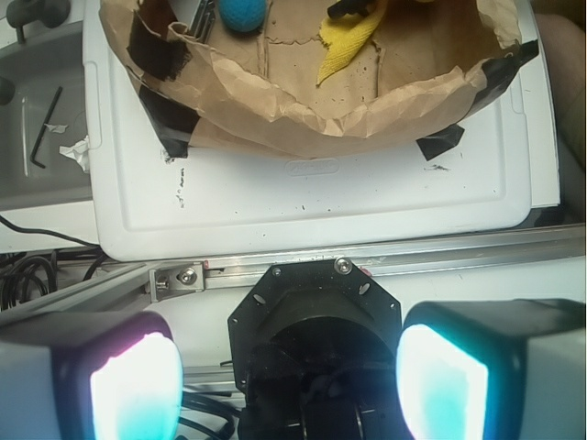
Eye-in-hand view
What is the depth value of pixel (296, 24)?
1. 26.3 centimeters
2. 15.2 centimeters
1
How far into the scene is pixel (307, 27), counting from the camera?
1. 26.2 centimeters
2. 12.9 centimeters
1
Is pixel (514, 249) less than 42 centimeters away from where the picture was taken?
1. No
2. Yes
2
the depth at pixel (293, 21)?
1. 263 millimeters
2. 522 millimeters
1
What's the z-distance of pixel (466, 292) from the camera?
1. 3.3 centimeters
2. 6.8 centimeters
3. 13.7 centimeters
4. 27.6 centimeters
4
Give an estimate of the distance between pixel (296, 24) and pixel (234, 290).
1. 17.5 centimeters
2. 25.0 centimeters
2
